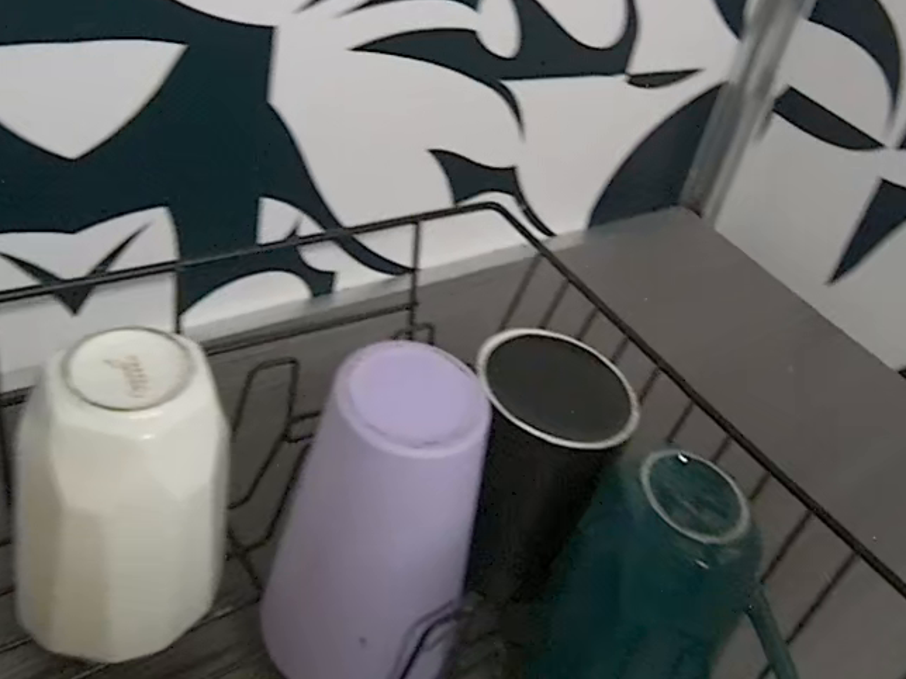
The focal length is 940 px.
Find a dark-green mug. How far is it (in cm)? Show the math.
Pixel: (661, 557)
Endpoints: (547, 610), (764, 596)
Apparent size = sqrt((764 - 547)**2 + (610 - 596)**2) = 217 px
True size ~ 8.9 cm
Depth = focal length * true size / apparent size = 940 * 8.9 / 217 = 38.6 cm
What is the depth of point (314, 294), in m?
0.693
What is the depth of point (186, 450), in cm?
35.0
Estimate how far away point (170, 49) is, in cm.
52.5
